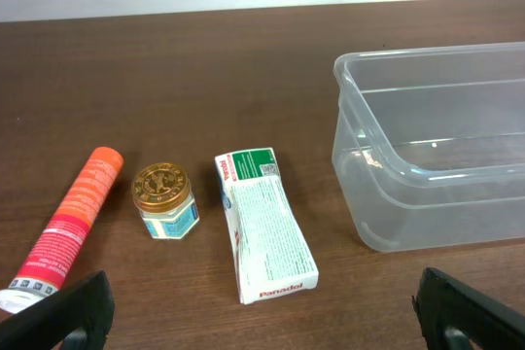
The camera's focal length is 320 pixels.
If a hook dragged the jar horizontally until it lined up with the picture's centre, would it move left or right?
right
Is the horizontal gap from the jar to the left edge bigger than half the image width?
no
